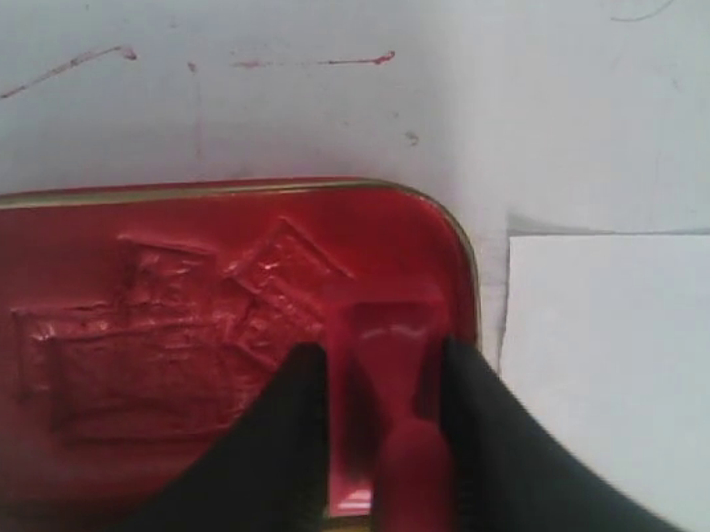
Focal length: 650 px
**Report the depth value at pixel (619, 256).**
17.8 centimeters

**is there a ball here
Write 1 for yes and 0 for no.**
0

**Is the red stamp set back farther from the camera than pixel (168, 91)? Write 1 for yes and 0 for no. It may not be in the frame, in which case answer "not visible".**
0

